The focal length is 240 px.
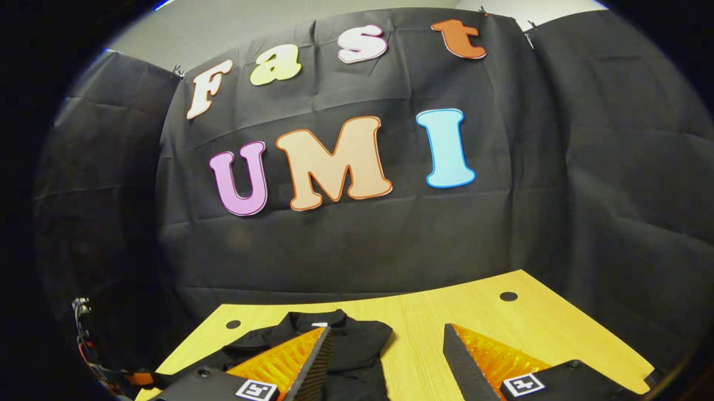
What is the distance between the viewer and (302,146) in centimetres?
80.3

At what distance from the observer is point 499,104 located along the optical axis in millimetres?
715

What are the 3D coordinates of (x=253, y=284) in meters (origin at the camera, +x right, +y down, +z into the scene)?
(-0.419, 0.356, 0.848)

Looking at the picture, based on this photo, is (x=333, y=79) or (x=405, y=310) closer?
(x=405, y=310)

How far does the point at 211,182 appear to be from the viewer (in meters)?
0.866

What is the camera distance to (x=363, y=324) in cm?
50.0

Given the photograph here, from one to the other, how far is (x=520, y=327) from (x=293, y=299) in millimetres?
773

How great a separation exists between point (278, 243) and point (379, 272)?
379 millimetres

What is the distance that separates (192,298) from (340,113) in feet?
3.692

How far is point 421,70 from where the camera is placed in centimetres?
74.9

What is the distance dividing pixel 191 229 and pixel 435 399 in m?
1.081

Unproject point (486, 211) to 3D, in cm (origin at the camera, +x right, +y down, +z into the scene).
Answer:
(43.0, 2.6, 72.8)

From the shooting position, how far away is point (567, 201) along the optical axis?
698 millimetres

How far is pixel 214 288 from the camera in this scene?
867 mm

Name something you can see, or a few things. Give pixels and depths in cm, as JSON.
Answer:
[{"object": "table", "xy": [472, 314], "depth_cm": 46.8}, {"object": "garment", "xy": [354, 394], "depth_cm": 28.1}]

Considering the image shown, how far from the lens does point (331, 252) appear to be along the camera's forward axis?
803mm

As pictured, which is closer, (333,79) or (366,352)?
(366,352)

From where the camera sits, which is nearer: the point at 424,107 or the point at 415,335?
the point at 415,335
